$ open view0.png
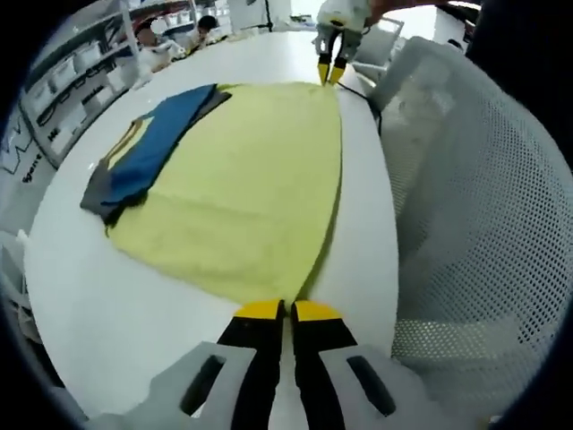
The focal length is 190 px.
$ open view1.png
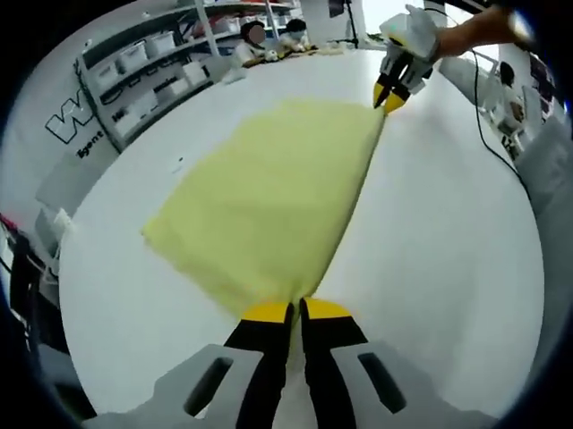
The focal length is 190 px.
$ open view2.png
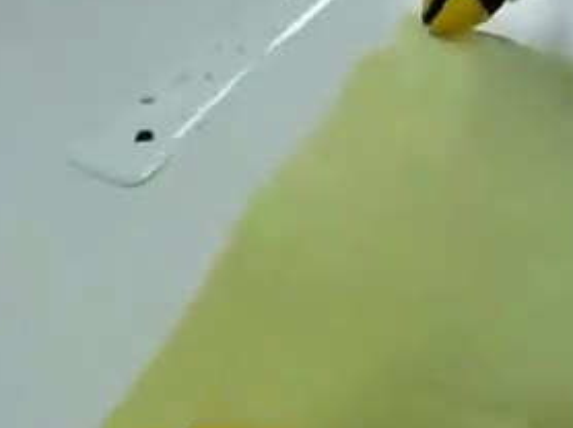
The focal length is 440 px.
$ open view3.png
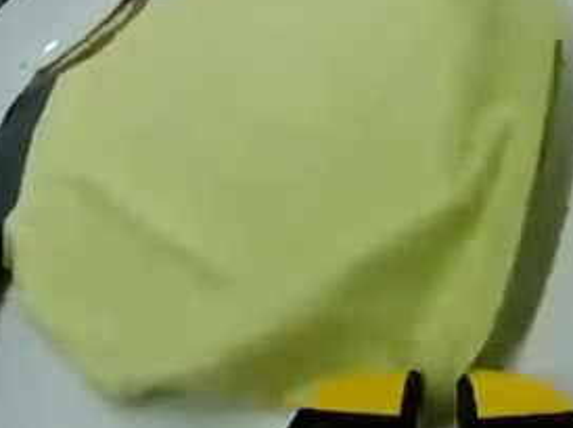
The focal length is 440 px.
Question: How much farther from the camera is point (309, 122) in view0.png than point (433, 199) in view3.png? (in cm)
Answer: 7.8 centimetres

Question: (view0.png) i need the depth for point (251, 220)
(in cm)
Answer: 15.7 centimetres

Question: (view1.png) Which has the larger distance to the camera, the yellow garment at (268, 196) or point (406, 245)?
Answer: The yellow garment at (268, 196)

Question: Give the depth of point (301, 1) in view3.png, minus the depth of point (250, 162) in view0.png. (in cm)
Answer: 8.1 centimetres

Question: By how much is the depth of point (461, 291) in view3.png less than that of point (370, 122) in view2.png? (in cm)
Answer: 8.9 centimetres

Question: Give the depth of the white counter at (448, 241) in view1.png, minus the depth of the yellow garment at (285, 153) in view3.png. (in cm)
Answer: -7.1 centimetres

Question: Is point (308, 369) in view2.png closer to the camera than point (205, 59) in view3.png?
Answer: Yes

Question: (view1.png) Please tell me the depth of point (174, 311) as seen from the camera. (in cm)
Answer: 12.8 centimetres

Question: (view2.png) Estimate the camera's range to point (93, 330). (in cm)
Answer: 13.9 centimetres

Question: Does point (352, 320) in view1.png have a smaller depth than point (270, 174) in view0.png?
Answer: Yes

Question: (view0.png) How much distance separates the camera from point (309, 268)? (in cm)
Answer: 13.6 centimetres

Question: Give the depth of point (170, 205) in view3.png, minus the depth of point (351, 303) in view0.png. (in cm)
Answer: 7.5 centimetres

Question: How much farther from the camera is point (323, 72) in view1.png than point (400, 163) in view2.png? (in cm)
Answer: 30.3 centimetres

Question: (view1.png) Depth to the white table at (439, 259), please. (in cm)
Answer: 11.4 centimetres

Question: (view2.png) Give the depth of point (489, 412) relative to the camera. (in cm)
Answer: 11.9 centimetres

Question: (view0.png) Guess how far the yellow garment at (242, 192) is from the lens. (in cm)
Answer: 17.1 centimetres

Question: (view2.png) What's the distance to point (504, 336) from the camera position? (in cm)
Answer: 13.8 centimetres

